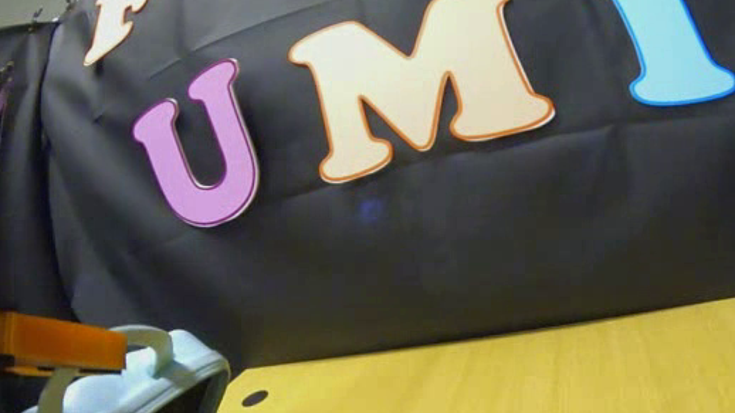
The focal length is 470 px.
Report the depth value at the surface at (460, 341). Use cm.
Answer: 72.9cm
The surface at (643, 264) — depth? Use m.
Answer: 0.604m
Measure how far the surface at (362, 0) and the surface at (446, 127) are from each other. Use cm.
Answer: 31.4cm
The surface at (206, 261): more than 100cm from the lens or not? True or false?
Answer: False
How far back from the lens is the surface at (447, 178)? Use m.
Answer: 0.700m
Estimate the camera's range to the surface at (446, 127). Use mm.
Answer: 695mm
